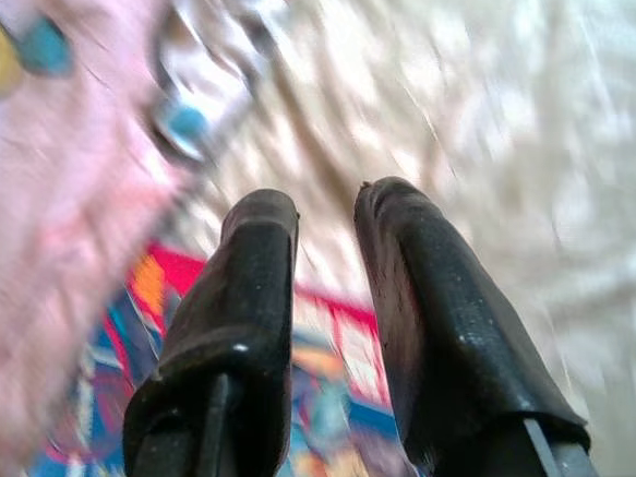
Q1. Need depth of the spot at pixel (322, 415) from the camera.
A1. 0.262 m

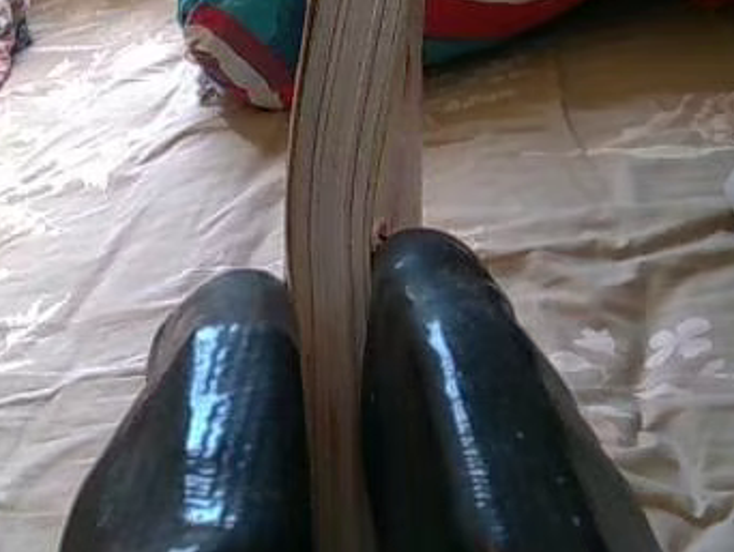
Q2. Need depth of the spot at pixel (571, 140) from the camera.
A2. 0.758 m

